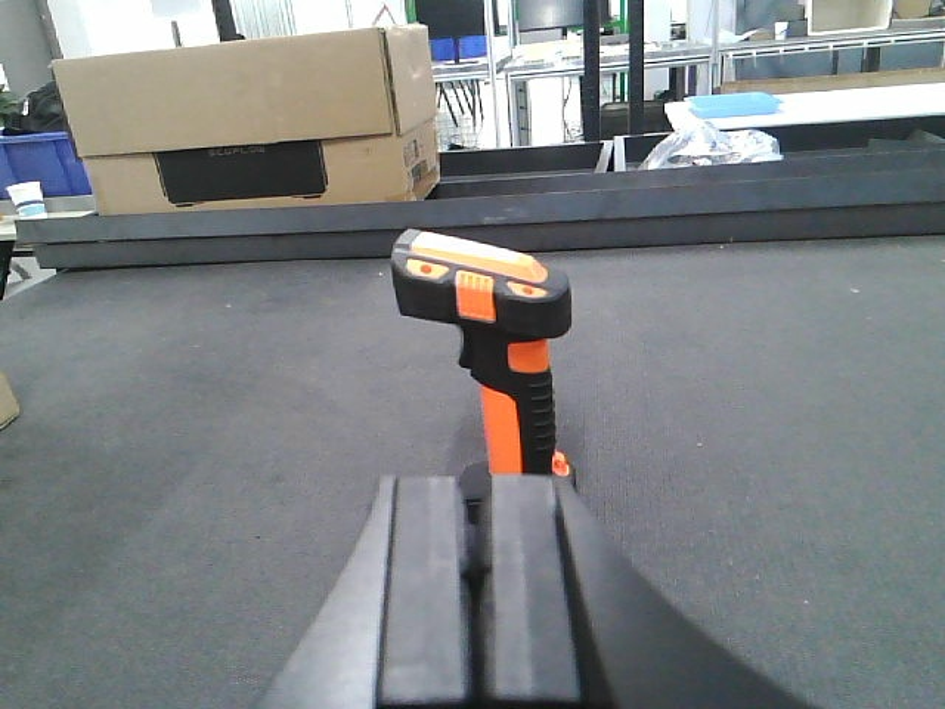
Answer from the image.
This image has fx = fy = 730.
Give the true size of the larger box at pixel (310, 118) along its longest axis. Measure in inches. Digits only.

20.9

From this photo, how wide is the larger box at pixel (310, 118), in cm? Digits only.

22.5

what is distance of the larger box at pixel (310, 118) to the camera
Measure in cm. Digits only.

100.6

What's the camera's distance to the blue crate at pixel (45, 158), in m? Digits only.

1.793

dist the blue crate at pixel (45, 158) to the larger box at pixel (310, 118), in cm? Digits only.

114.5

